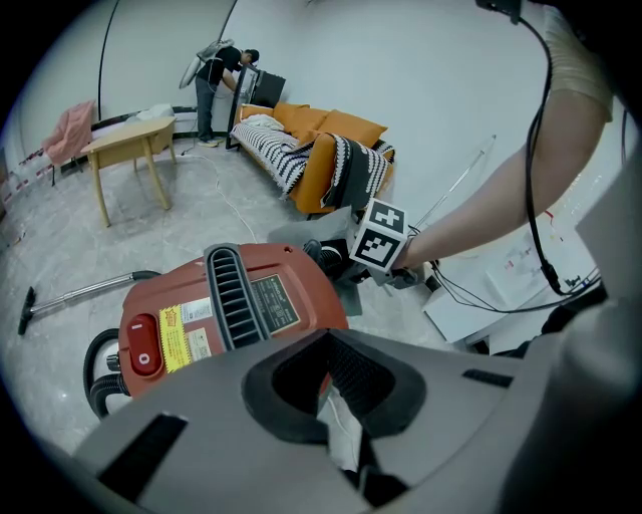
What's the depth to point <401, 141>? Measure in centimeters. 87.6 cm.
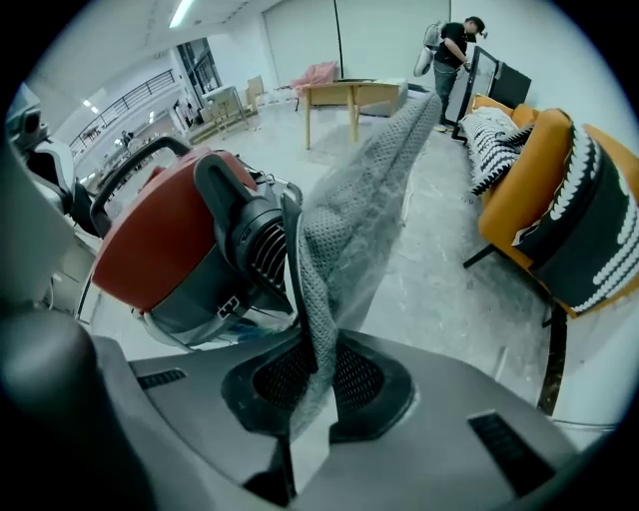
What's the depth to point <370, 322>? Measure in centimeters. 40.5 cm.
